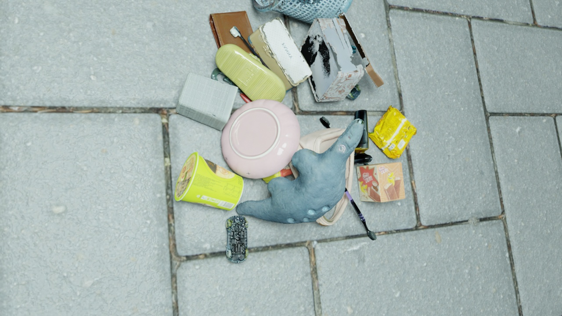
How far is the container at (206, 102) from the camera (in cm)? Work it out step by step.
Edge pixels: (181, 91), (232, 110)
Real span parallel to the image plane ≈ 12.2 cm
Apparent span = √((232 − 181)² + (110 − 91)²) = 54 px
Focal length ≈ 400 px
Distance from the camera = focal length × real span / apparent span = 400 × 12.2 / 54 = 90.4 cm
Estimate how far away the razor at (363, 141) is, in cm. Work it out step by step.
Edge pixels: (363, 109), (363, 164)
Real span parallel to the image plane ≈ 14.5 cm
Apparent span = 164 − 109 = 55 px
Distance from the camera = focal length × real span / apparent span = 400 × 14.5 / 55 = 105.5 cm
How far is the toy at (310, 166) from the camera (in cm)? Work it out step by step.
Edge pixels: (258, 218), (362, 120)
Real span parallel to the image plane ≈ 30.1 cm
Apparent span = √((362 − 258)² + (218 − 120)²) = 143 px
Distance from the camera = focal length × real span / apparent span = 400 × 30.1 / 143 = 84.2 cm
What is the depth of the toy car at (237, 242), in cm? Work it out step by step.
Edge pixels: (237, 215), (237, 263)
Real span parallel to the image plane ≈ 10.8 cm
Apparent span = 263 − 215 = 48 px
Distance from the camera = focal length × real span / apparent span = 400 × 10.8 / 48 = 90.0 cm
